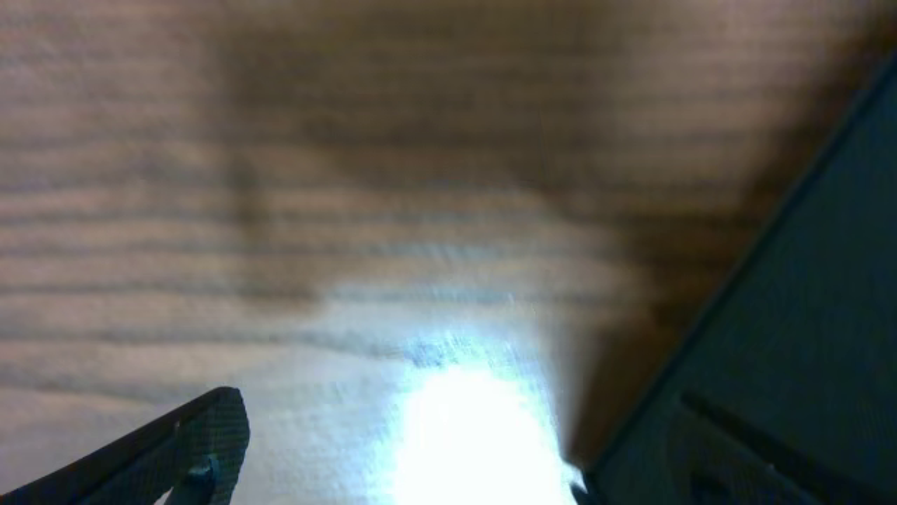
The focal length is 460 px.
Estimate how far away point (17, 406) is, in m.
0.138
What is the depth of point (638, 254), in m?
0.145
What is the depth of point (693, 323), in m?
0.150
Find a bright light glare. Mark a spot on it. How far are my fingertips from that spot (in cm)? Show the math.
Where the fingertips would meet: at (447, 415), depth ≈ 9.5 cm
Bright light glare: at (478, 450), depth ≈ 15.4 cm
Ahead = object depth - fingertip depth = 15.4 - 9.5 = 5.9 cm
Right of the fingertips ≈ 1.0 cm
Down from the fingertips ≈ 3.3 cm
Total distance = √(ahead² + right² + down²) = √(5.9² + 1.0² + 3.3²) = 6.8 cm
